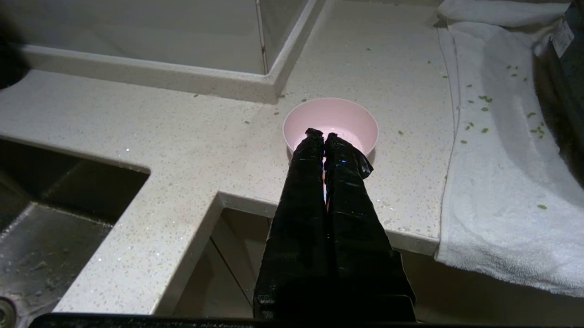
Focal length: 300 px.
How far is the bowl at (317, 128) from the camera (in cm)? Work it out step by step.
Physical span ≈ 12.6 cm
Edge pixels: (283, 127), (378, 130)
Span in pixels = √((378 − 283)² + (130 − 127)²) = 95 px
Distance from the camera = focal length × physical span ÷ span in pixels = 300 × 12.6 ÷ 95 = 39.8 cm
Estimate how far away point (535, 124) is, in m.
0.434
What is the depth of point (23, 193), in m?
0.650
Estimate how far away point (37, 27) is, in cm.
52.9
